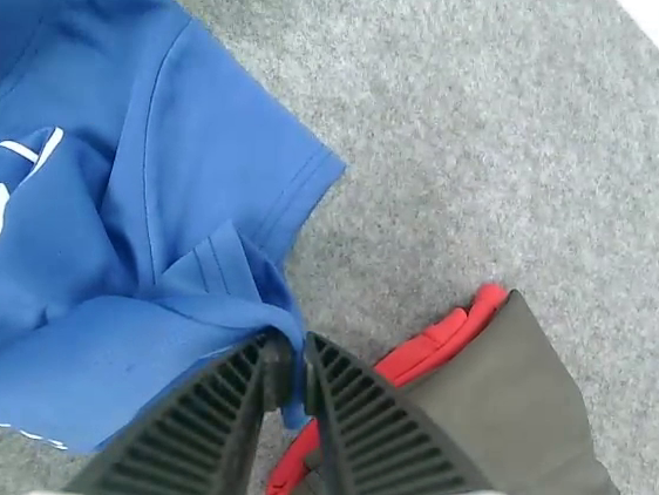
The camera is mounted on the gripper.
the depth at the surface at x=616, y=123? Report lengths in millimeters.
383 mm or so.
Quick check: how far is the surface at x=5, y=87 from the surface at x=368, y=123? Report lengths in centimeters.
Approximately 17.1 cm.
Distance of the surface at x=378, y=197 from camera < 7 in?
no
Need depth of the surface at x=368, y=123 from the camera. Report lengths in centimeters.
It's roughly 29.3 cm from the lens.
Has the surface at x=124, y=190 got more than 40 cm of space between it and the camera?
no
